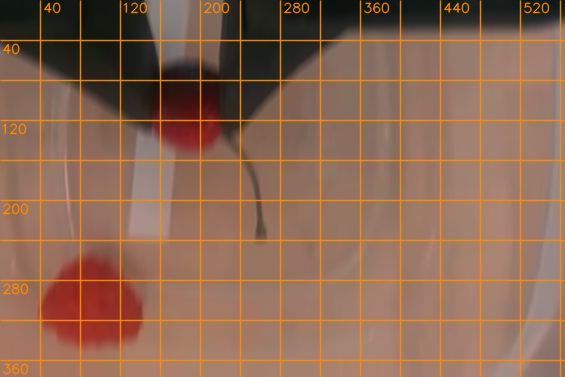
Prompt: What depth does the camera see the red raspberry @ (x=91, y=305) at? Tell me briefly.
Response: Maybe 10.2 centimetres.

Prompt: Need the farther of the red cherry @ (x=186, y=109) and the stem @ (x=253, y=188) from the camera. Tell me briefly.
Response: It's the stem.

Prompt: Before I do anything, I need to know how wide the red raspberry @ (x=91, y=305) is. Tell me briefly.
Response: Maybe 2.6 centimetres.

